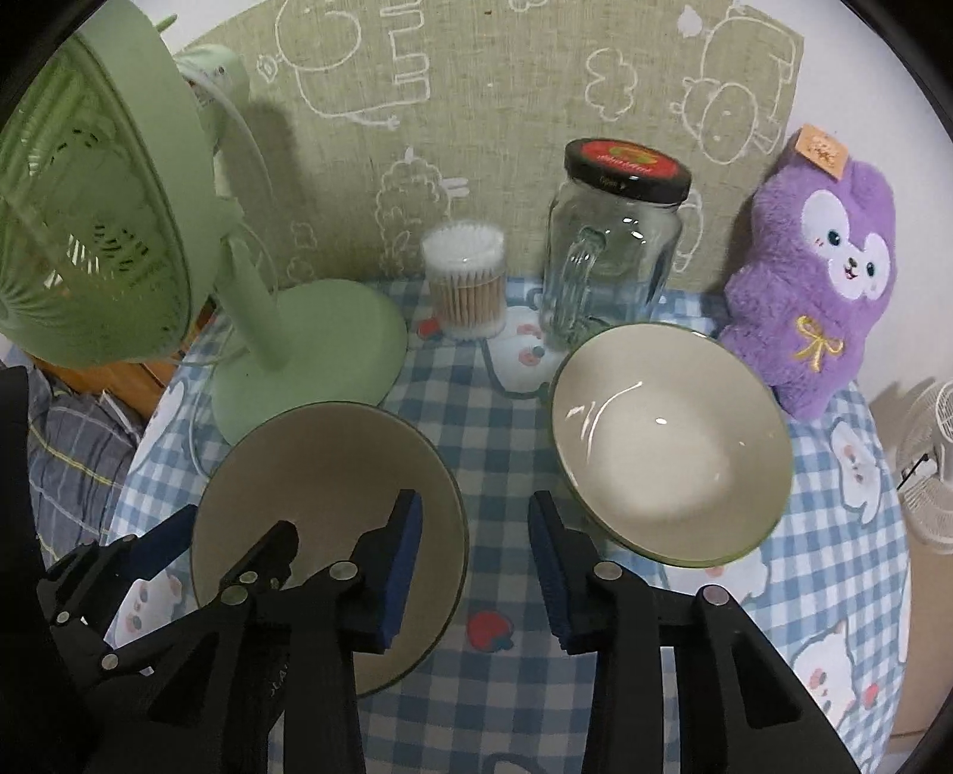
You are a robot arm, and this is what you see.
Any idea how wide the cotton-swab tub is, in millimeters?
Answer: 52 millimeters
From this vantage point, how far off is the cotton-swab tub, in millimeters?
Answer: 223 millimeters
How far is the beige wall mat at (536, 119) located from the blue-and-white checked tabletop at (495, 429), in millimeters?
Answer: 211 millimeters
